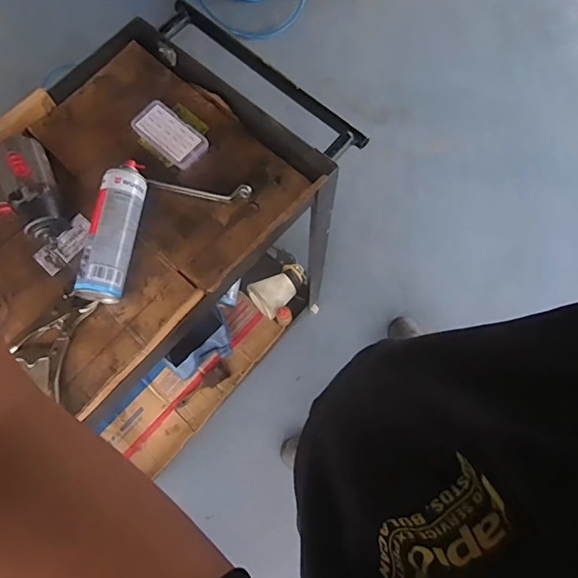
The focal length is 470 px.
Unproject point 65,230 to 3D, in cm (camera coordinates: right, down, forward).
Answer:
(-35.7, -9.3, 75.4)

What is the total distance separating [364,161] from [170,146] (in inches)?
37.94

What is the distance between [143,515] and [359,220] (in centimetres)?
150.4

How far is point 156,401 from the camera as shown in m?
1.431

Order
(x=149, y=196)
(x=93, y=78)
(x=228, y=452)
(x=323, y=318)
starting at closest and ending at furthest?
(x=149, y=196) → (x=93, y=78) → (x=228, y=452) → (x=323, y=318)

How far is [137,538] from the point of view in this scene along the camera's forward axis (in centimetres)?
15.5

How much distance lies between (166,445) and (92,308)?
0.779m

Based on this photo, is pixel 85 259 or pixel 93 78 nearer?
pixel 85 259

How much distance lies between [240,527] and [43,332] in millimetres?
936

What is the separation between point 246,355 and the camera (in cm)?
145.4

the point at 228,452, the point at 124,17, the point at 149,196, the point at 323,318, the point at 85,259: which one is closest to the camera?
the point at 85,259

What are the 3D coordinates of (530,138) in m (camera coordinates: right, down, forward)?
(0.795, -0.497, 1.556)

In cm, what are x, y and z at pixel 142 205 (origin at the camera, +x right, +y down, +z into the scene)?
(-22.8, -12.9, 73.1)

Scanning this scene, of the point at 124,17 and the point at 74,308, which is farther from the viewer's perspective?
the point at 124,17

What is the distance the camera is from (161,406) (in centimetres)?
142.5

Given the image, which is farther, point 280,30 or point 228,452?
point 280,30

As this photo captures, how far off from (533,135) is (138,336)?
145.2cm

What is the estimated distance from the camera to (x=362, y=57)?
1.855 m

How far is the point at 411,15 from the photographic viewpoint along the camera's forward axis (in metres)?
1.892

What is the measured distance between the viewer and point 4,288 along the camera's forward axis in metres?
0.752

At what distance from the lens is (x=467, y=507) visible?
9.33 inches

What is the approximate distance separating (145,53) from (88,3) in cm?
174.6

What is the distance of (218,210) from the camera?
2.481ft
